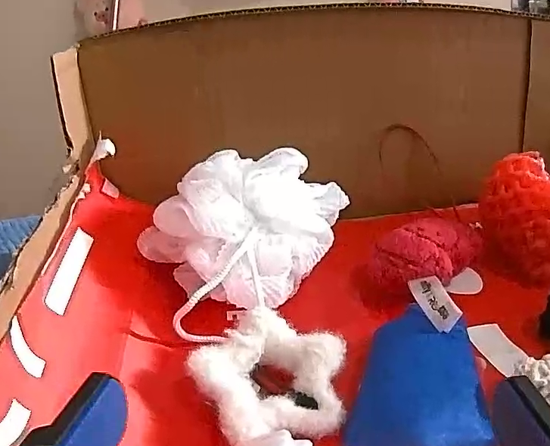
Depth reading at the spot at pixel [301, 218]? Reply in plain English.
9.0 in.
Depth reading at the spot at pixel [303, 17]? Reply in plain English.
9.6 in.
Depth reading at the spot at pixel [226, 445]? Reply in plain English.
6.3 in.
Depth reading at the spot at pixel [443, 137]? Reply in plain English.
11.1 in.
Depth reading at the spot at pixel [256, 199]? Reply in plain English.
8.8 in.
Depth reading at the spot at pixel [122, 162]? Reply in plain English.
10.7 in.
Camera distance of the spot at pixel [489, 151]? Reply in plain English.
Approximately 11.4 in.
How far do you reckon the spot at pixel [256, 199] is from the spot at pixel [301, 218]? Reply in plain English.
1.0 in or so.
